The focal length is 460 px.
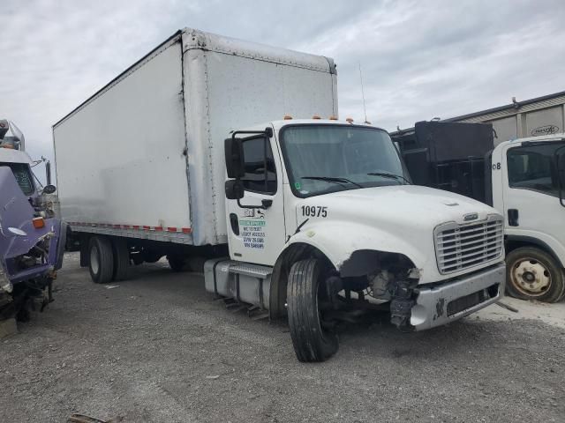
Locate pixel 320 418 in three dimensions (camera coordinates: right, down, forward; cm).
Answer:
(27, 149, 331)

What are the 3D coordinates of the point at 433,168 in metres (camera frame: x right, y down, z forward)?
(2.26, -0.64, 6.91)

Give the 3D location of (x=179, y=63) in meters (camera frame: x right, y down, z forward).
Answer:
(-1.31, -1.90, 5.87)

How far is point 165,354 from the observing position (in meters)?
4.78

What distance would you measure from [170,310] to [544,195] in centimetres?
526

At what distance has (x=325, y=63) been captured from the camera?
687cm

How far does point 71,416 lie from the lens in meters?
3.51

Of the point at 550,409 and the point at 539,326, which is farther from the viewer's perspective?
the point at 539,326

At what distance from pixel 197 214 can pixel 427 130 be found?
11.9 ft

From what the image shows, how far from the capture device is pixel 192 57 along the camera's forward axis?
563 cm

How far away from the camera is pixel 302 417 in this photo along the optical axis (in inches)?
131

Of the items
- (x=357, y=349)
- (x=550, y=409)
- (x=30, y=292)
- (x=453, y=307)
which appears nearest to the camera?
(x=550, y=409)

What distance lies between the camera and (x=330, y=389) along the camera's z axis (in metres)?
3.75

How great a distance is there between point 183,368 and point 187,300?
2901 millimetres

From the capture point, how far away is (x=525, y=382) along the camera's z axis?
12.1 feet

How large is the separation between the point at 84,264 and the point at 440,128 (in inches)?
315

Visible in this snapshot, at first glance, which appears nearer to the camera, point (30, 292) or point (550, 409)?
point (550, 409)

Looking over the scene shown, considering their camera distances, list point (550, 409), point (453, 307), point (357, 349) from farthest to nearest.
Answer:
point (357, 349)
point (453, 307)
point (550, 409)

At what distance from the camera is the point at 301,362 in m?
4.32

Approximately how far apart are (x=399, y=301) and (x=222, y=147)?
3033 mm

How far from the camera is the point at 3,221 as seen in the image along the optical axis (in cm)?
570

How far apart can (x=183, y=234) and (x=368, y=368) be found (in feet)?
10.1
